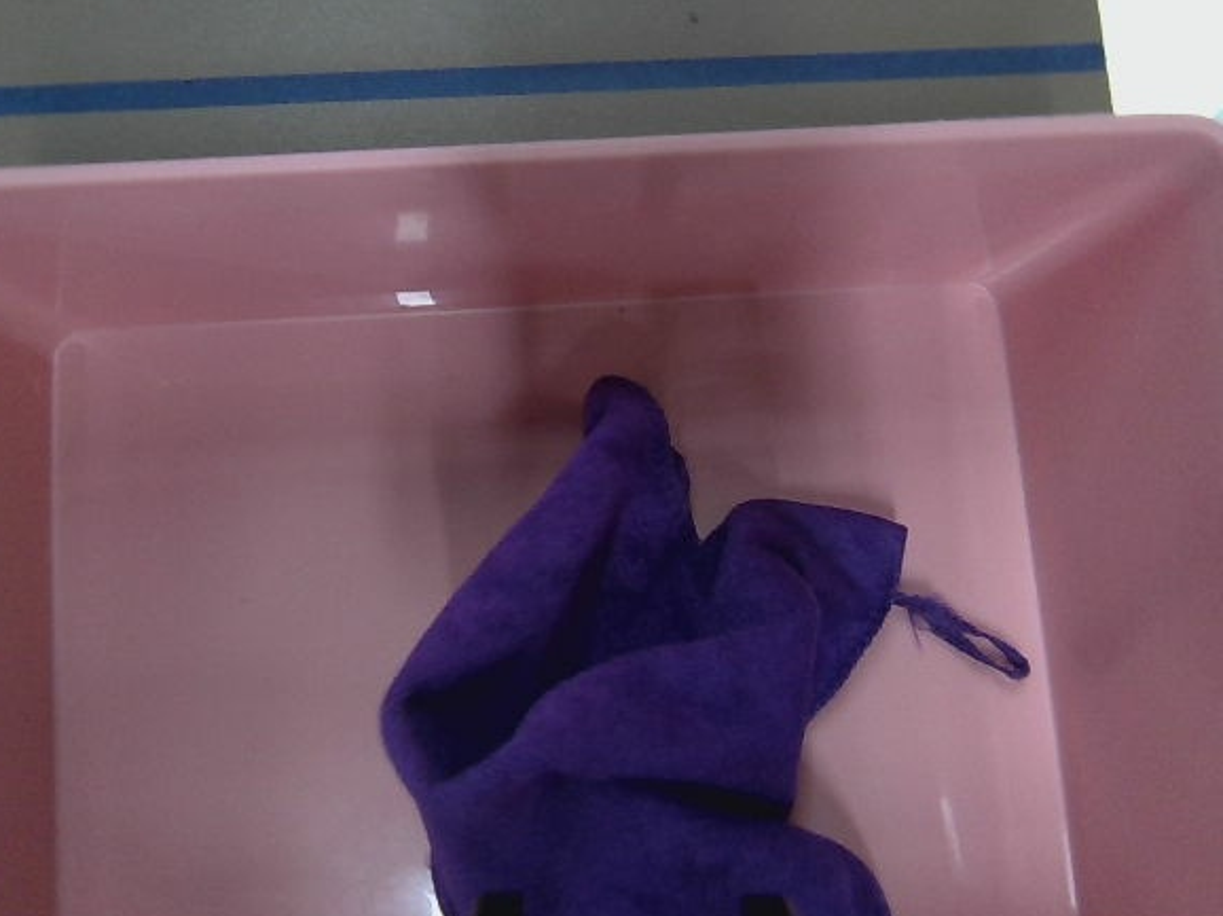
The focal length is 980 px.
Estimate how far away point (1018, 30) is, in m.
0.332
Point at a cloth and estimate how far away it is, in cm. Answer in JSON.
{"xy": [610, 697], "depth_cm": 25.7}
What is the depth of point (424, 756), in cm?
26.1
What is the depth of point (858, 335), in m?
0.314
